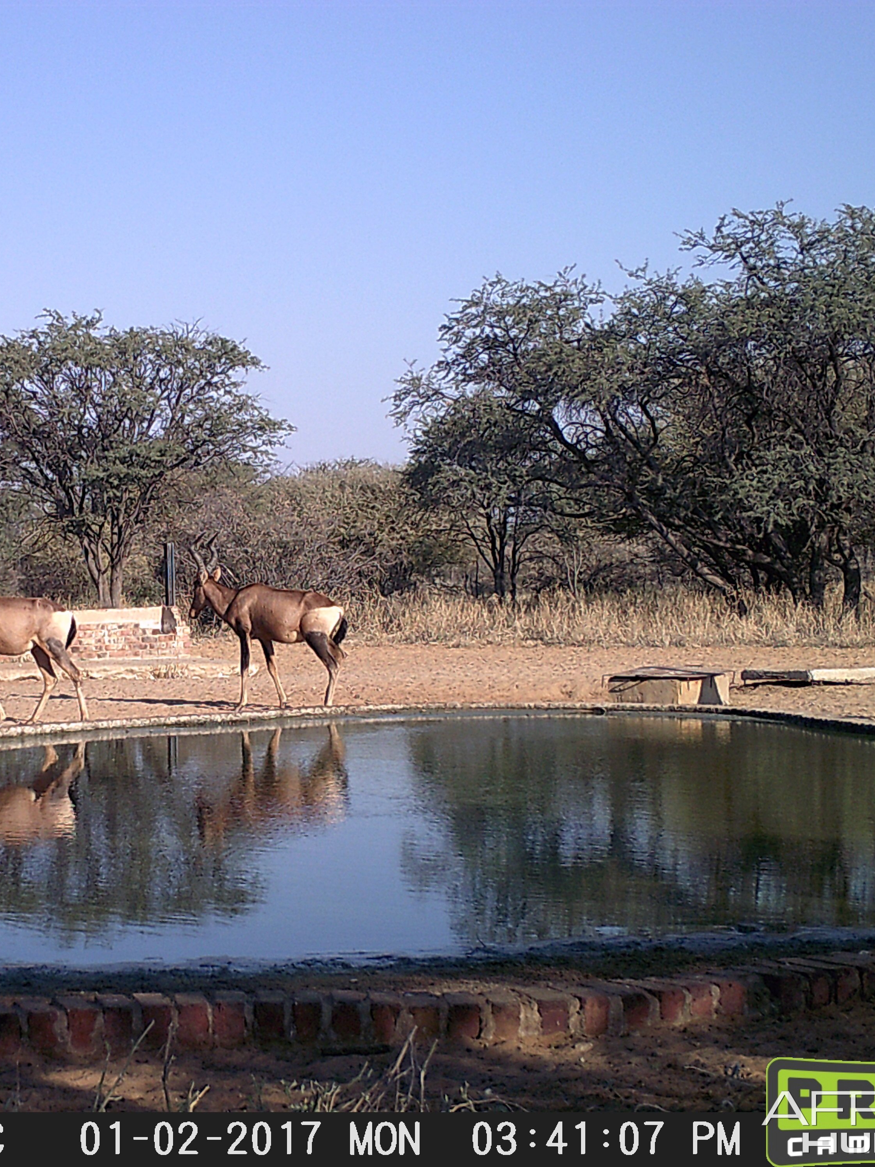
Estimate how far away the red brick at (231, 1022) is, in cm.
470.3
